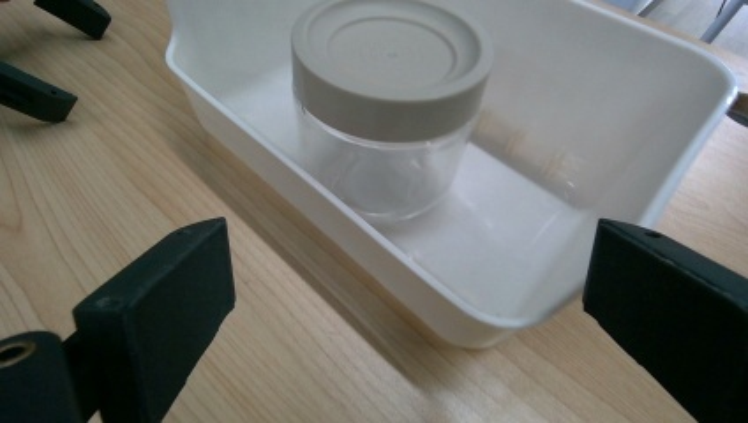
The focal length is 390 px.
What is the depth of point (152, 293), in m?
0.06
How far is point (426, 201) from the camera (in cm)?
18.5
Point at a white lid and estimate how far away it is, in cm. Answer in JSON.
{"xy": [394, 57], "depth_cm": 15.1}
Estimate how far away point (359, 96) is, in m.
0.13
